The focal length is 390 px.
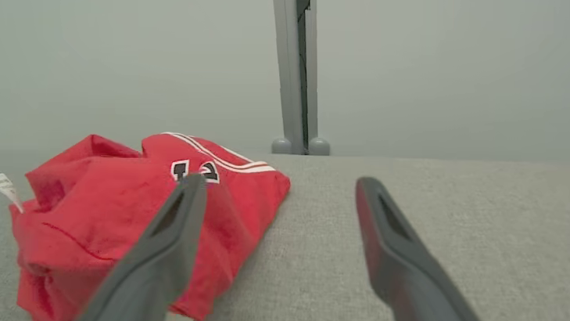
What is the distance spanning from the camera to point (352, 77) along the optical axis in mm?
638

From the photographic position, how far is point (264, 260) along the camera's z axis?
0.866 ft

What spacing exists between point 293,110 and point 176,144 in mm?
422

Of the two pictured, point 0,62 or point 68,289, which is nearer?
point 68,289

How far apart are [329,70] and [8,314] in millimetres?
536

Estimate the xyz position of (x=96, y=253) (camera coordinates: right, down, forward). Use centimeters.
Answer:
(-7.8, 3.8, 15.8)

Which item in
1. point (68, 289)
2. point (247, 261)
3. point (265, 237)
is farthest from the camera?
point (265, 237)

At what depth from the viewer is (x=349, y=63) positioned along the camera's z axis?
24.73 inches

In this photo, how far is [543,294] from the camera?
22.7 cm

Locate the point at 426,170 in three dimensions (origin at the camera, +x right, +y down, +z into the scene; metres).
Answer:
(0.138, 0.009, 0.373)

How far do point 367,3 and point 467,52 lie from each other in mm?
171

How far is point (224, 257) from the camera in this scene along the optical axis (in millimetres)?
208

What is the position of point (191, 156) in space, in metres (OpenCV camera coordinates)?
(-0.066, -0.003, 0.270)

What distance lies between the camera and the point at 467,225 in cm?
28.8

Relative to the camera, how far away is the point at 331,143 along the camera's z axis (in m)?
0.706

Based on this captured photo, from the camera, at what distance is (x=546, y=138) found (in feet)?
2.041

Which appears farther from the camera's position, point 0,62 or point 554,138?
point 0,62

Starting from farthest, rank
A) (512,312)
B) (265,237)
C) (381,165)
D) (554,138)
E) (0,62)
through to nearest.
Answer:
1. (0,62)
2. (554,138)
3. (381,165)
4. (265,237)
5. (512,312)

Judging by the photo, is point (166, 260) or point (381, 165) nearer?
point (166, 260)

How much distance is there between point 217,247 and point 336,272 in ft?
0.281

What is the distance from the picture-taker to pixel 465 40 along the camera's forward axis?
57.6 cm

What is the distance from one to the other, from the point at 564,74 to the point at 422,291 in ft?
2.153

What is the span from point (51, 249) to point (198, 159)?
0.417ft
